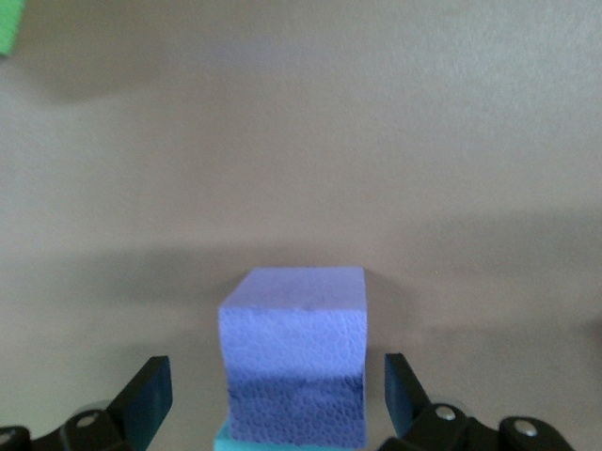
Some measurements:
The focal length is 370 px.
Input: Looking at this frame, how far are the fingertips from the purple block near x=293, y=323? In cm, please. Reply in plain English.
Output: The purple block near x=293, y=323 lies roughly 4.2 cm from the fingertips.
